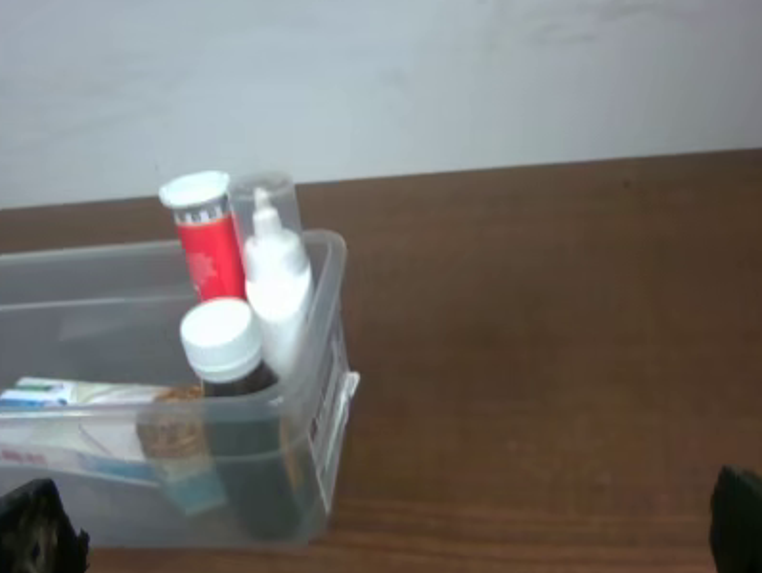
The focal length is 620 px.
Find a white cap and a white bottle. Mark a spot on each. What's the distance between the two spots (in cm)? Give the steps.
White cap: at (223, 342), depth ~ 26.8 cm
White bottle: at (274, 257), depth ~ 28.8 cm
Gap across the image ~ 4.2 cm
Depth gap = 28.8 - 26.8 = 2.0 cm
Total distance = sqrt(gap across the image**2 + depth gap**2) = sqrt(4.2**2 + 2.0**2) = 4.7 cm
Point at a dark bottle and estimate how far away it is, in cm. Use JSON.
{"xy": [265, 472], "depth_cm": 26.5}
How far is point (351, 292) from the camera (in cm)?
46.0
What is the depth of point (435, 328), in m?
0.408
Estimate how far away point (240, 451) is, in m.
0.257
